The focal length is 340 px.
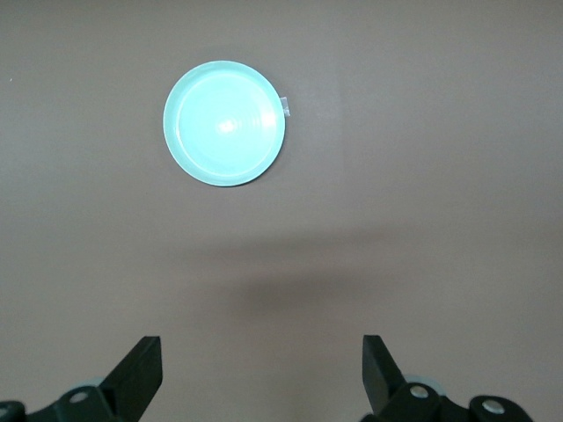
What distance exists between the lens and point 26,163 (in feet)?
1.79

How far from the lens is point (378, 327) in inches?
22.49

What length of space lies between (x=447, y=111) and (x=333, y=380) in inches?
18.90

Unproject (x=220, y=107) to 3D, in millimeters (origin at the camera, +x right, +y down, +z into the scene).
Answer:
(-97, -163, 518)

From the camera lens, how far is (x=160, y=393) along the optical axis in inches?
23.80

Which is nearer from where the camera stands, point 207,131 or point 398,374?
point 398,374

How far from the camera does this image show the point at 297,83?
0.52 metres

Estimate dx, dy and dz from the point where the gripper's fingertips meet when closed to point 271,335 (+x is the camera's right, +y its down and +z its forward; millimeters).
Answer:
(-12, 144, 417)

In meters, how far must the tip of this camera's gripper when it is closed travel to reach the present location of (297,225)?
0.39

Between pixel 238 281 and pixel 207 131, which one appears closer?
pixel 207 131

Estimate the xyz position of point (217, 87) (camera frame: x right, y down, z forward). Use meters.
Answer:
(-0.100, -0.192, 0.513)

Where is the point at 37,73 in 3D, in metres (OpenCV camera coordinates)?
(-0.381, -0.218, 0.522)

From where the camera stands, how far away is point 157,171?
0.54 meters

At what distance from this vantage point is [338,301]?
56.8 centimetres

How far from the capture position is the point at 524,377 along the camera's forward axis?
58.0cm

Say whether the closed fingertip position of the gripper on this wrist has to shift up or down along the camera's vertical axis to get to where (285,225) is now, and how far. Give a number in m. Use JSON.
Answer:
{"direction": "up", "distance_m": 0.045}

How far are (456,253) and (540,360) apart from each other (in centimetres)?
24.4

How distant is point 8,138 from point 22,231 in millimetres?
152

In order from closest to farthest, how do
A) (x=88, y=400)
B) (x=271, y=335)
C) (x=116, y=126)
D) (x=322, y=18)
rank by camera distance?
(x=88, y=400) < (x=322, y=18) < (x=116, y=126) < (x=271, y=335)

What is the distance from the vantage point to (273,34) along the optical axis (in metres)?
0.51

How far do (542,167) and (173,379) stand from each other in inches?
27.63

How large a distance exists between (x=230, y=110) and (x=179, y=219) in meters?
0.19

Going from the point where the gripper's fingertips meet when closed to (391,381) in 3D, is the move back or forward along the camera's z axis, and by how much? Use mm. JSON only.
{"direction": "back", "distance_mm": 51}

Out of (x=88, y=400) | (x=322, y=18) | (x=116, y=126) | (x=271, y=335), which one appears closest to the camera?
(x=88, y=400)

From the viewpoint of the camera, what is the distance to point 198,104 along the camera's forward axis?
0.52 metres

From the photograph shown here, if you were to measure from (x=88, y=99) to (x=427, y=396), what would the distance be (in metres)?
0.60

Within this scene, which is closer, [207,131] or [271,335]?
[207,131]
